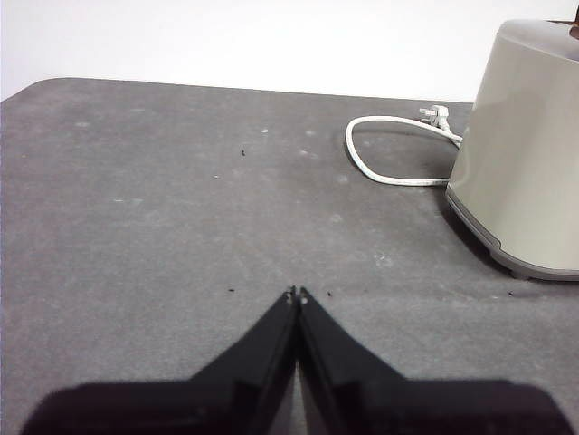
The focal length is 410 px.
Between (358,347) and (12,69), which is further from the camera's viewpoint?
(12,69)

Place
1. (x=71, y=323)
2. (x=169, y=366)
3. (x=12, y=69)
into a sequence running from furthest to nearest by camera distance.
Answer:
1. (x=12, y=69)
2. (x=71, y=323)
3. (x=169, y=366)

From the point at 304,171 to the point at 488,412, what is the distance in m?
0.438

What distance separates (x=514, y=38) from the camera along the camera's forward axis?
31.1cm

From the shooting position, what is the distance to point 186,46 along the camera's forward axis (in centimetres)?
70.0

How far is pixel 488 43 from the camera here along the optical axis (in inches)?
29.28

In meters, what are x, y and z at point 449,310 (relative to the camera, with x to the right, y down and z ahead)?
(0.114, 0.069, 0.307)

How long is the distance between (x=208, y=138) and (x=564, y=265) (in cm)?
41.4

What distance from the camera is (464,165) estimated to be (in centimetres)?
38.1

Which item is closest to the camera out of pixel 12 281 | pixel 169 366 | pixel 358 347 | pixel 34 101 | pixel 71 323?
pixel 358 347

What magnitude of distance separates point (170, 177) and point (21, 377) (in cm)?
24.9

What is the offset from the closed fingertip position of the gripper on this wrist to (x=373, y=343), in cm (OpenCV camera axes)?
(5.1, 5.6, 14.2)

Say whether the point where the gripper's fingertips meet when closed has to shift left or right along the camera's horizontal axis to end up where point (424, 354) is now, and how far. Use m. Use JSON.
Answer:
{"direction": "right", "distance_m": 0.084}

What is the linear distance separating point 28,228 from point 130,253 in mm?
94

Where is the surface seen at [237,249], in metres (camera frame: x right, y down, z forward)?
(-0.050, 0.027, 0.346)

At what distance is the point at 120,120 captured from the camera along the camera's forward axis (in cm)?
56.0

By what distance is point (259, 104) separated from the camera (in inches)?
26.49

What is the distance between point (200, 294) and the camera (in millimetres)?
299

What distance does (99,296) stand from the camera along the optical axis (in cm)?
28.8

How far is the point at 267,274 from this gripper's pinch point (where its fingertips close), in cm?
19.3

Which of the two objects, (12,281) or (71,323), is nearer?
(71,323)

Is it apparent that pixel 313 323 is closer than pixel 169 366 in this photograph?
Yes

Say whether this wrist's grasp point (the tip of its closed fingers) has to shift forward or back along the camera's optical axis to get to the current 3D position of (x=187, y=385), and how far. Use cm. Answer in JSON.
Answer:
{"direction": "back", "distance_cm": 7.6}

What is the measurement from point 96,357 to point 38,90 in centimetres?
56.1

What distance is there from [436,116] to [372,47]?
187mm

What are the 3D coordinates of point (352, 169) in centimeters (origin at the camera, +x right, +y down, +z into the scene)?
(6.8, -5.8, 49.7)

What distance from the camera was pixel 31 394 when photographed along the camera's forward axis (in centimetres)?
22.4
